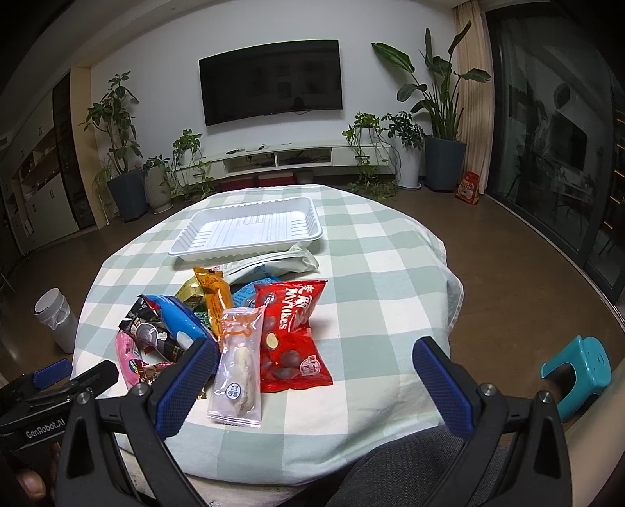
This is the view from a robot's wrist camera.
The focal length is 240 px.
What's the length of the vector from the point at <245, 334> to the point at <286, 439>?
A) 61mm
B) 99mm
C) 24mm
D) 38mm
B) 99mm
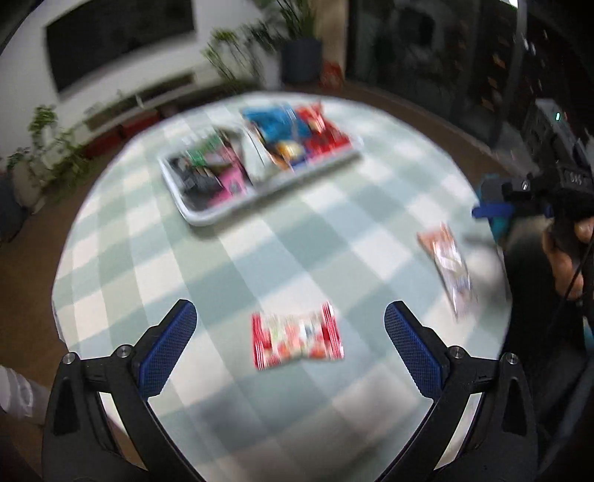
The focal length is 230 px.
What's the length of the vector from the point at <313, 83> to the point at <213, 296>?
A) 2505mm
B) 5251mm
A) 2505mm
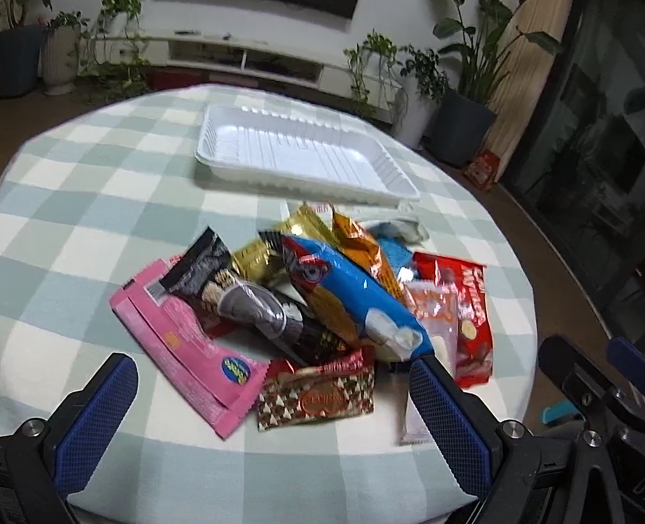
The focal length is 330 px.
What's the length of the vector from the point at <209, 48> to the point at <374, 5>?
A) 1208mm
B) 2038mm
A) 1208mm
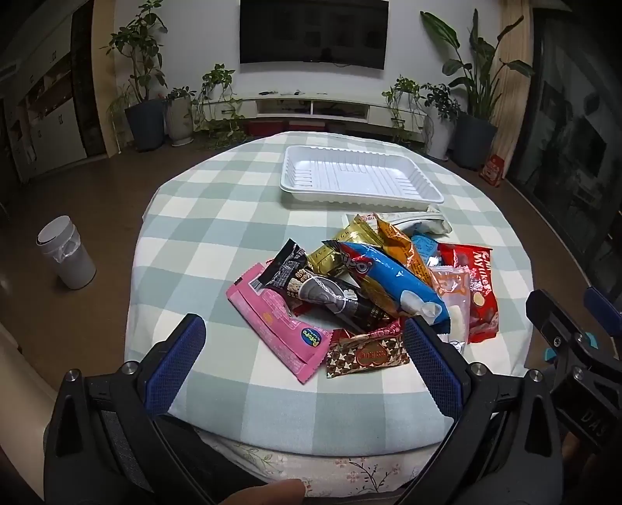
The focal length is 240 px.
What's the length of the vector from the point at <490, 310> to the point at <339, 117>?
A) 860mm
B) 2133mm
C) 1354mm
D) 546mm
B) 2133mm
